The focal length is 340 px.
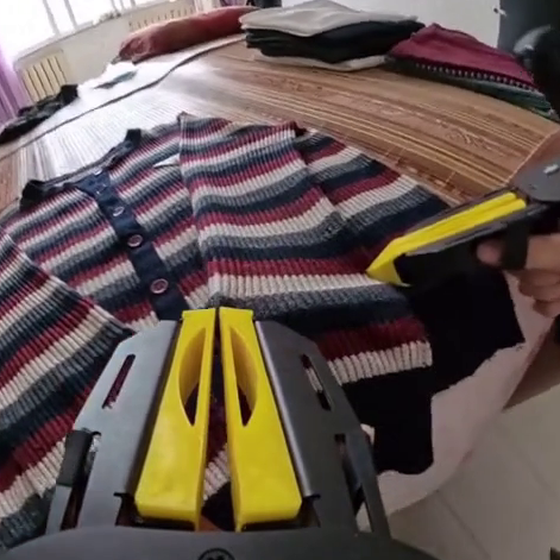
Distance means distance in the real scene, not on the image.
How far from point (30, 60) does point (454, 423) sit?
20.861 ft

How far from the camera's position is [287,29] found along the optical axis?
0.90 meters

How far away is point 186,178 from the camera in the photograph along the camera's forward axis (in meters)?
0.59

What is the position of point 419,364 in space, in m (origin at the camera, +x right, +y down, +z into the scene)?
(0.134, 0.076, 0.300)

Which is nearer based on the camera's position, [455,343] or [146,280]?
[455,343]

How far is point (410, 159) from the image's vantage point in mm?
535

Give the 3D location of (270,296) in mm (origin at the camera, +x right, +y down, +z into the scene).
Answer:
(-10, 17, 367)

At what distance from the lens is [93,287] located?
427 millimetres

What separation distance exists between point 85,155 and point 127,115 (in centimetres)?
25.6

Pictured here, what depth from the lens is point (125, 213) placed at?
547 millimetres

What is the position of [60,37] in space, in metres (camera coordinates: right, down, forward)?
(-3.209, -3.977, 3.752)

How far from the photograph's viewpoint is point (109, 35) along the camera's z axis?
4.12 meters

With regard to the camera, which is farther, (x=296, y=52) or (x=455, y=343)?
(x=296, y=52)

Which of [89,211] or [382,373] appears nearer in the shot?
[382,373]

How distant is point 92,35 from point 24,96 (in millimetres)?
1469

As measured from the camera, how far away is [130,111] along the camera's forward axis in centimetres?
100.5

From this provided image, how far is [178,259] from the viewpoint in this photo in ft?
1.49

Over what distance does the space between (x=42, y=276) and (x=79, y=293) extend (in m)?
0.09

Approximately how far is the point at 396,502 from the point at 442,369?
16.4 cm

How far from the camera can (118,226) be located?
1.695 feet

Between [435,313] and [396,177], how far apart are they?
0.26 meters

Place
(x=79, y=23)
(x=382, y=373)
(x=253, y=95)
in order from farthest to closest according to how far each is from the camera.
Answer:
1. (x=79, y=23)
2. (x=253, y=95)
3. (x=382, y=373)

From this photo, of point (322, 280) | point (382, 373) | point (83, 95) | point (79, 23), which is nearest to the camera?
point (382, 373)
